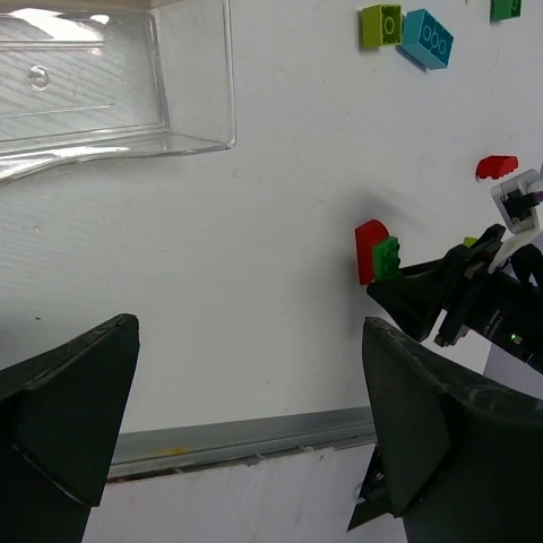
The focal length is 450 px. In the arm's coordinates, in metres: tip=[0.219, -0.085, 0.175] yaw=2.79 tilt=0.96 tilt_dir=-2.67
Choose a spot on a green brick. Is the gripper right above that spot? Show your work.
Green brick: pixel (381, 22)
Where the gripper would land: (67, 256)
Gap right in the picture: about 0.264 m
Gap up in the picture: about 0.172 m
Picture right, in the arm's axes = (cos(yaw), sin(yaw)) = (cos(2.79), sin(2.79)) = (-0.939, 0.344)
Picture up, in the arm's axes = (-sin(yaw), cos(yaw)) = (-0.344, -0.939)
Move = gap right * picture right + gap up * picture up = 0.264 * (-0.939, 0.344) + 0.172 * (-0.344, -0.939) = (-0.307, -0.071) m
Target = tip + move = (0.219, -0.085) + (-0.307, -0.071) = (-0.088, -0.156) m
Distance to move = sqrt((-0.307)^2 + (-0.071)^2) = 0.315 m
Lined up (within 0.02 m)? 0.315 >= 0.02, so no
